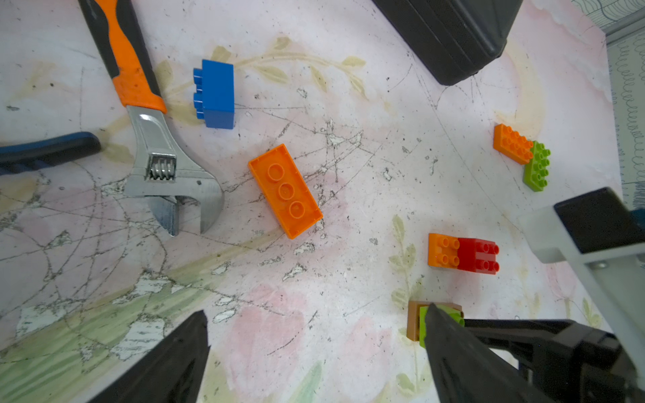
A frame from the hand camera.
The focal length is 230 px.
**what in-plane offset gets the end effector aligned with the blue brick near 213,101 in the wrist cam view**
Left 67 millimeters / up 73 millimeters

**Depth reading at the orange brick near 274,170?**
Approximately 176 millimeters

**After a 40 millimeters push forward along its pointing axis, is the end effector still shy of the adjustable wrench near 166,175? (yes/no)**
Yes

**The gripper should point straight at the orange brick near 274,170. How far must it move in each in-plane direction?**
Left 34 millimeters / up 26 millimeters

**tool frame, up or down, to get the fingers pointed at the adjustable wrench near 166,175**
Up

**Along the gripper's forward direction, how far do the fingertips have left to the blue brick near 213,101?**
Approximately 93 millimeters

